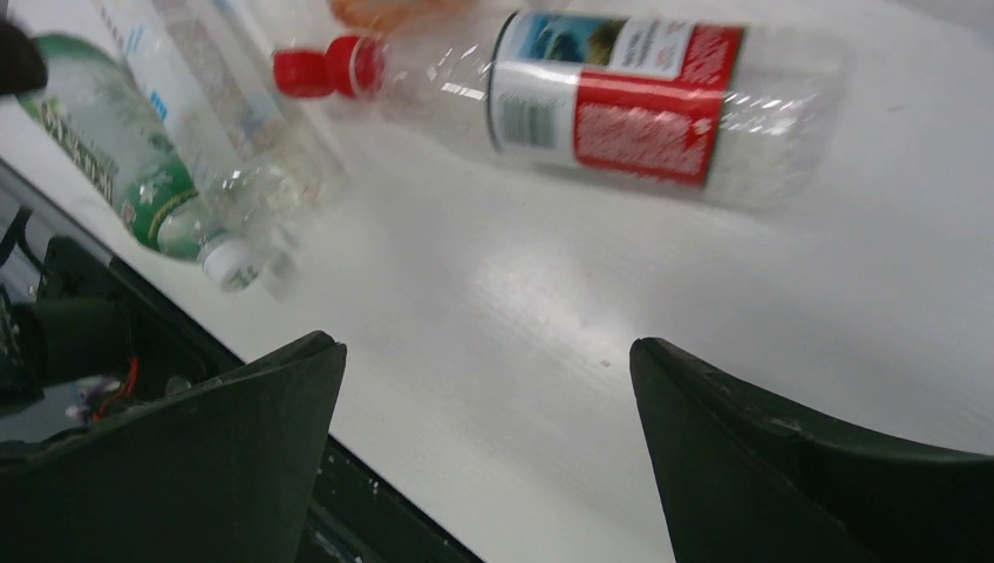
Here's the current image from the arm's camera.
Estimate the camera's range to the bottle seen at column 94, row 114. I need it in mm. Leave out the unit. Answer: 311
What direction, left or right, puts the gripper in line with the bottle seen at column 94, row 114? Answer: left
